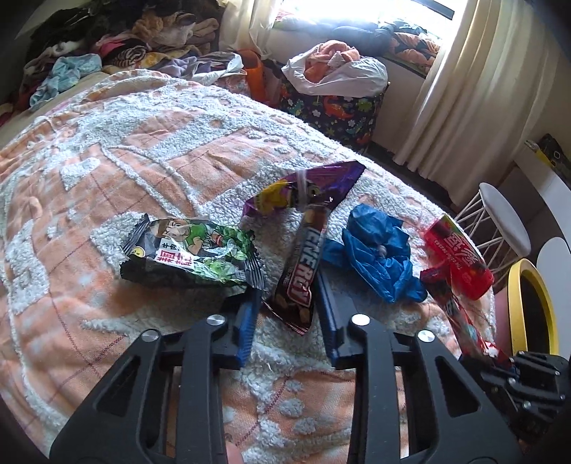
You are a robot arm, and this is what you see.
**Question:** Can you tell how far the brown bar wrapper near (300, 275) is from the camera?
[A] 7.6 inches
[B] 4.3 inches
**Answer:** [B]

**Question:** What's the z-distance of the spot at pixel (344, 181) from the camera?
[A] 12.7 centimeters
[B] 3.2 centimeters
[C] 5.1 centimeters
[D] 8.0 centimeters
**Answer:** [A]

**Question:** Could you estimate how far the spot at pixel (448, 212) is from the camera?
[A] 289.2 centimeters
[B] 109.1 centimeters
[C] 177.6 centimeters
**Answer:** [B]

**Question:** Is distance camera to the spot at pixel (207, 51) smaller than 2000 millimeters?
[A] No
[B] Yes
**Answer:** [B]

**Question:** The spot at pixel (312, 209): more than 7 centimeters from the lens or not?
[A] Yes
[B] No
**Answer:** [A]

